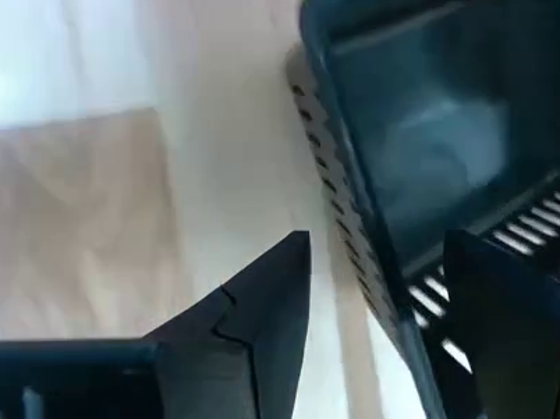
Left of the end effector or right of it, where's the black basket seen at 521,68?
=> right
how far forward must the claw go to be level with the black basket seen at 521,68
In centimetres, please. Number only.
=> 8.2
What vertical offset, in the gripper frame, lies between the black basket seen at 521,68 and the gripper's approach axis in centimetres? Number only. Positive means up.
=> +3.4
